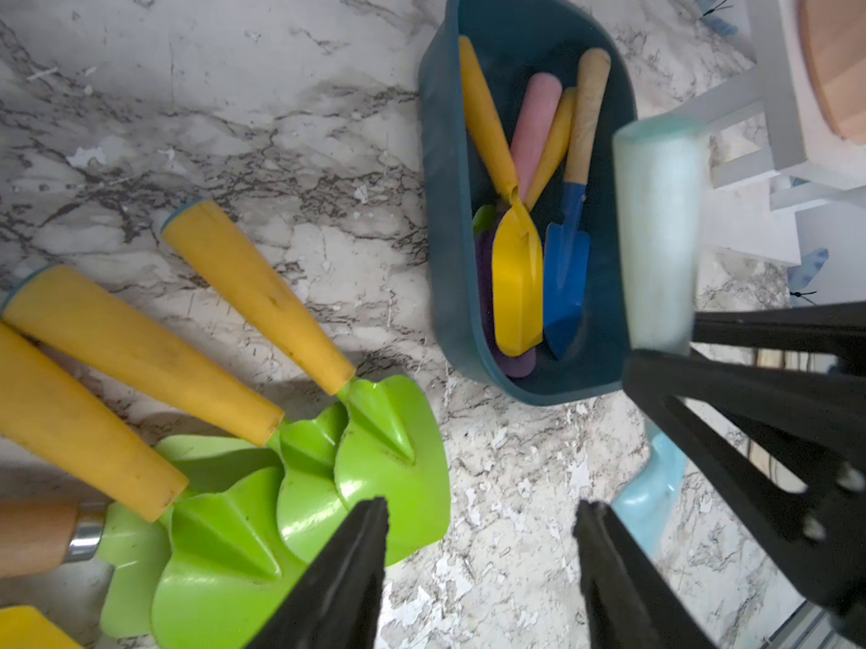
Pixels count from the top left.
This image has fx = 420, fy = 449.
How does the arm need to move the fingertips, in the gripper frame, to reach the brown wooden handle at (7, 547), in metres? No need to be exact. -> left by 0.16, down by 0.05, forward by 0.02
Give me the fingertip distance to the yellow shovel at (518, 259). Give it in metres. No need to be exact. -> 0.18
